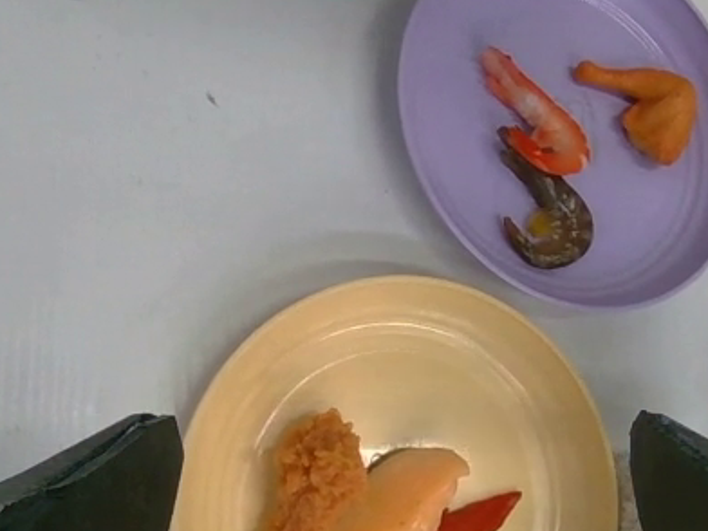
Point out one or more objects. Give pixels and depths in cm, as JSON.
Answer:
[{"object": "orange plate", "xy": [519, 418], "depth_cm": 36.1}]

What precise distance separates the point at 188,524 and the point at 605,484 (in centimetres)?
18.5

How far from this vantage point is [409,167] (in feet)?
1.253

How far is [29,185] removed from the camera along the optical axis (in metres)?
0.335

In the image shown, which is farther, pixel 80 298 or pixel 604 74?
pixel 604 74

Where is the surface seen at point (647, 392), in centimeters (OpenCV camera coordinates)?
(15.2, 6.6, 39.3)

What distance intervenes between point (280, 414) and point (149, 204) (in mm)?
106

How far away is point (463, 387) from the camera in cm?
35.8

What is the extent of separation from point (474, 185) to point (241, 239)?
11.5 centimetres

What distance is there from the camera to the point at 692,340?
407 millimetres

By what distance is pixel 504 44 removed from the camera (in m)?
0.405

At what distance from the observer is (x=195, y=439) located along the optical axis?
0.998ft

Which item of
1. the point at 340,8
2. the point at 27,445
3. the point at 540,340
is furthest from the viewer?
the point at 340,8

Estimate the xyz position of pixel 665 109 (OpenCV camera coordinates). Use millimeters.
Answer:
(163, -81, 405)

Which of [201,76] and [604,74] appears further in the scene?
[604,74]

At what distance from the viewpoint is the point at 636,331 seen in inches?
15.68

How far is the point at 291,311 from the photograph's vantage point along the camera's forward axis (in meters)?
0.324

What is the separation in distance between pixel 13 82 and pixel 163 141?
0.208 ft
